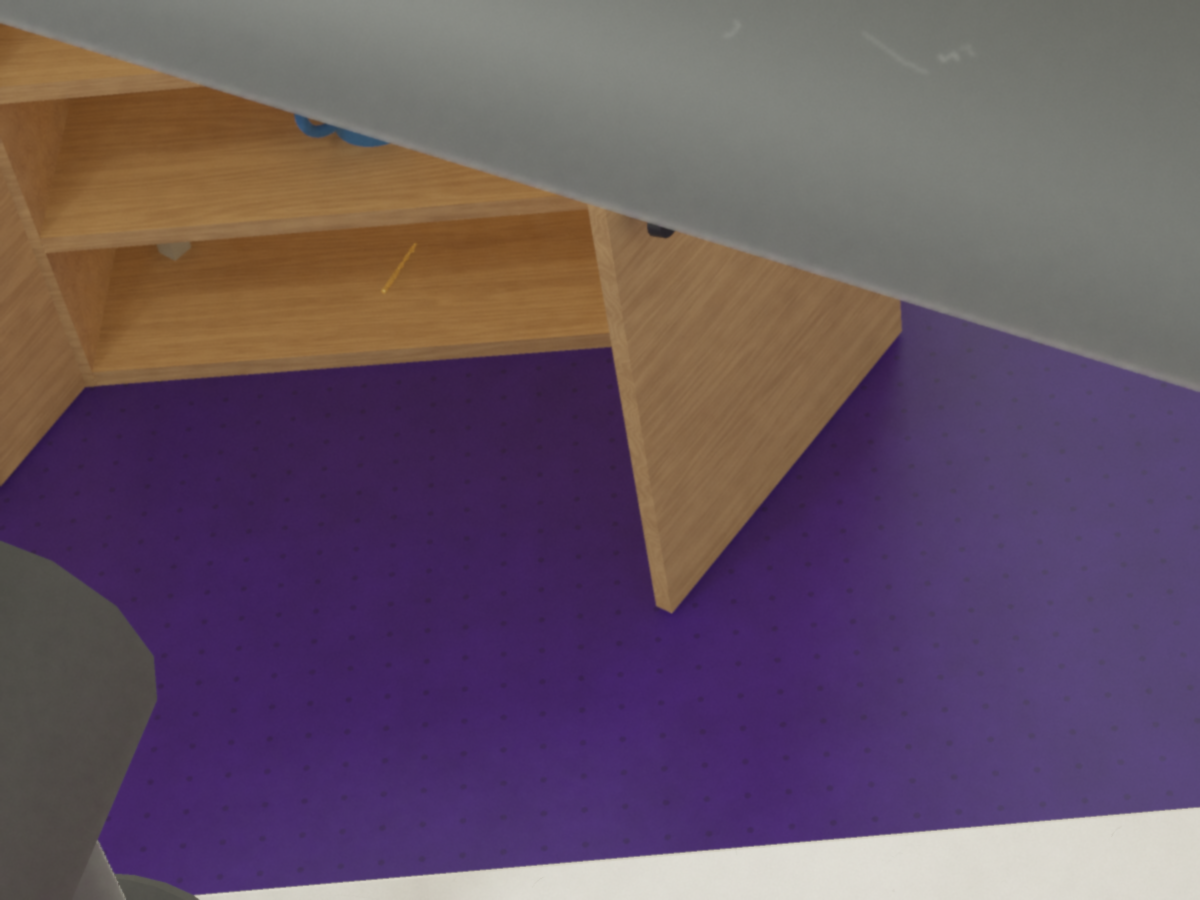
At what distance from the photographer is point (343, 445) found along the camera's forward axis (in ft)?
6.96

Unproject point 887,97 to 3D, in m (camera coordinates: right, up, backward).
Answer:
(0.037, 0.046, -0.343)

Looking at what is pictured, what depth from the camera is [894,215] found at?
0.35 m

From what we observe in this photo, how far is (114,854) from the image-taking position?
6.182 feet

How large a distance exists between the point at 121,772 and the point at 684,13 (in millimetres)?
366

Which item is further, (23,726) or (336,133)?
(336,133)

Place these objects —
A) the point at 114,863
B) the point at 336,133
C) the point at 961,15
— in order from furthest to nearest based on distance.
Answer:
1. the point at 336,133
2. the point at 114,863
3. the point at 961,15

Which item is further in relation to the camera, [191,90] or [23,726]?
[191,90]

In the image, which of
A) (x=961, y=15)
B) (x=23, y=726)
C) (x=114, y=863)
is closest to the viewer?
(x=961, y=15)

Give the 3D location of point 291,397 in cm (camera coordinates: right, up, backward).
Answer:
(-25.3, 4.3, -216.2)

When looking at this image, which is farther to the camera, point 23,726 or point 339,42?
point 23,726

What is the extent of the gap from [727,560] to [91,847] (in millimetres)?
1365

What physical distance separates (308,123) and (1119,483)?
684 millimetres

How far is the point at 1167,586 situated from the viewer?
1.93m

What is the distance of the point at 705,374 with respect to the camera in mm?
1860

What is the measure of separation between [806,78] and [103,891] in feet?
1.31

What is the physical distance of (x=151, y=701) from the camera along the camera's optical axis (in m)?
0.67

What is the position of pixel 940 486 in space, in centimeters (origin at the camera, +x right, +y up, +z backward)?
(26.0, -2.8, -201.6)

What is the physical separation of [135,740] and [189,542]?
4.666 ft

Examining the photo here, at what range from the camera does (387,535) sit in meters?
2.05

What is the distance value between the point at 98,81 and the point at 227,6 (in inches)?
64.51

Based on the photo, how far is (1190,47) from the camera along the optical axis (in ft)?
1.11

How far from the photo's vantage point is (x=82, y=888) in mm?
660
